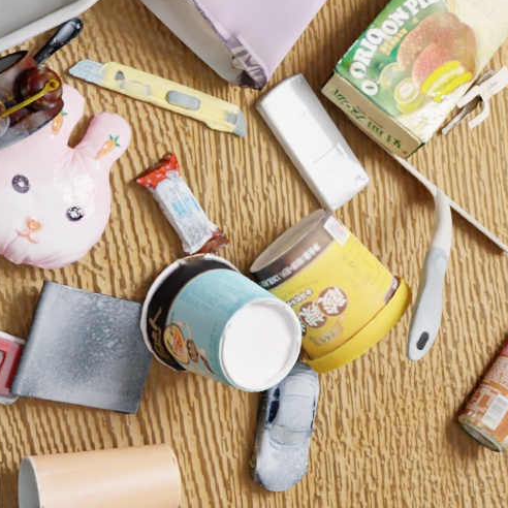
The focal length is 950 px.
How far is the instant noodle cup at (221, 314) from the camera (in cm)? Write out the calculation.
Endpoints: (153, 282), (286, 377)
Real size ≈ 14.1 cm
Size in pixels = √((286 - 153)² + (377 - 282)²) = 163 px
Distance from the camera = focal length · real size / size in pixels = 950 · 14.1 / 163 = 82.2 cm
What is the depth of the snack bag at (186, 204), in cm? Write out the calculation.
Endpoints: (153, 165), (213, 252)
Real size ≈ 9.7 cm
Size in pixels = √((213 - 153)² + (252 - 165)²) = 106 px
Distance from the camera = focal length · real size / size in pixels = 950 · 9.7 / 106 = 86.9 cm
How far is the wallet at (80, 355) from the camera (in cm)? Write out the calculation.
Endpoints: (26, 337), (149, 367)
Real size ≈ 11.0 cm
Size in pixels = √((149 - 26)² + (367 - 337)²) = 127 px
Distance from the camera = focal length · real size / size in pixels = 950 · 11.0 / 127 = 82.3 cm
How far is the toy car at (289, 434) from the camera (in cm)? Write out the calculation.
Endpoints: (300, 361), (279, 491)
Real size ≈ 12.4 cm
Size in pixels = √((300 - 279)² + (491 - 361)²) = 132 px
Distance from the camera = focal length · real size / size in pixels = 950 · 12.4 / 132 = 89.2 cm
